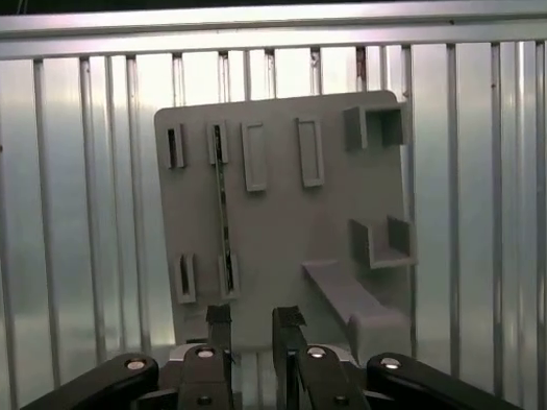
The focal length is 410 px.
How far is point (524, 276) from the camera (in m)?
0.365
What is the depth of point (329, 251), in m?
0.354
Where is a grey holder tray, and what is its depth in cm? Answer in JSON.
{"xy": [303, 188], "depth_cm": 35.1}
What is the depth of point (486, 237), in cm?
36.4
